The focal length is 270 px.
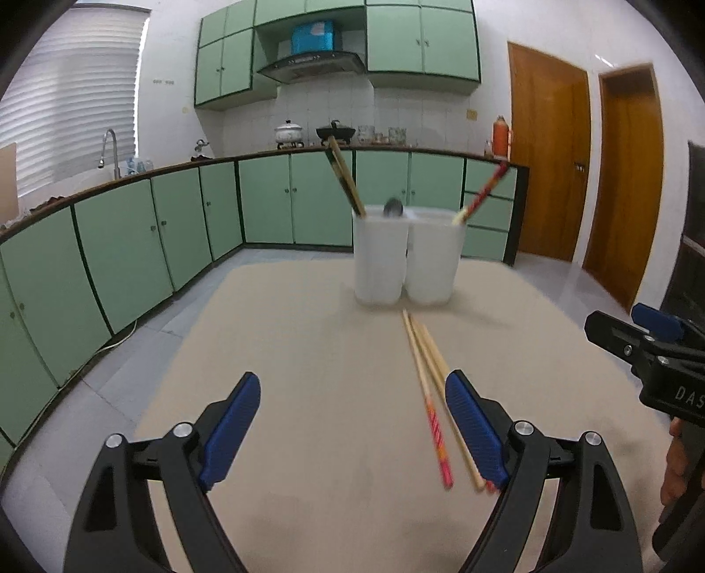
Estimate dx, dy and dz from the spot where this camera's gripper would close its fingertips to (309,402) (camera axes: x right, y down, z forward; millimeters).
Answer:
(-38, 57, 98)

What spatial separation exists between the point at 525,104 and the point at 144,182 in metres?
2.79

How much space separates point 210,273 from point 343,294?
5.372 feet

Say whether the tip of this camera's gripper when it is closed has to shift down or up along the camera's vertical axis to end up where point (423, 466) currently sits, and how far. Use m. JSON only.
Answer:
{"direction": "down", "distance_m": 0.091}

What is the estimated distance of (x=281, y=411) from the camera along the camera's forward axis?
0.22 meters

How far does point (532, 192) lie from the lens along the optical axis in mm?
1862

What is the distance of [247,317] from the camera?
0.35m

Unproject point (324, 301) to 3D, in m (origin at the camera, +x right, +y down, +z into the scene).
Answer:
(-0.040, 0.003, 0.381)

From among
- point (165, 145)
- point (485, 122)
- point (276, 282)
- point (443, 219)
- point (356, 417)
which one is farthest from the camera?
point (485, 122)

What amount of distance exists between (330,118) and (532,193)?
1.88 m

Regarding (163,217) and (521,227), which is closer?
(163,217)

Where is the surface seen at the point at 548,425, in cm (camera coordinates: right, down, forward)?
(18.5, 11.8, 18.5)

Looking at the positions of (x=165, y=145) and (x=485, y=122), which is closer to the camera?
(x=165, y=145)

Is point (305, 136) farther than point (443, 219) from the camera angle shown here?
Yes

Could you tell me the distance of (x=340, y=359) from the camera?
0.916 feet

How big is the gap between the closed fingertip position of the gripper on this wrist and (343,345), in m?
0.17

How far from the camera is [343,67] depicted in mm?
1522

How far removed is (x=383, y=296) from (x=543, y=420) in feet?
0.84

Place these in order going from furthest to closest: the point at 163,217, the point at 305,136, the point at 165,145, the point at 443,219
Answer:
the point at 305,136 > the point at 165,145 > the point at 163,217 > the point at 443,219

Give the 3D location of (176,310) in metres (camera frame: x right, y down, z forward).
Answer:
(-0.983, 0.063, 1.279)

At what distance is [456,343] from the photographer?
29.9cm

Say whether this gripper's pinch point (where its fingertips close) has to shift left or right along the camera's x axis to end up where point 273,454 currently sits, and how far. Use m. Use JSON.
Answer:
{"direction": "left", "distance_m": 0.061}

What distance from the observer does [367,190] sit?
1.71 m

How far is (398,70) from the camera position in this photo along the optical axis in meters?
1.31

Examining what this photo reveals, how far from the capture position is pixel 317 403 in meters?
0.23

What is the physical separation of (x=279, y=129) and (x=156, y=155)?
1.01 meters

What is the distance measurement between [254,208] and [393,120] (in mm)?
1341
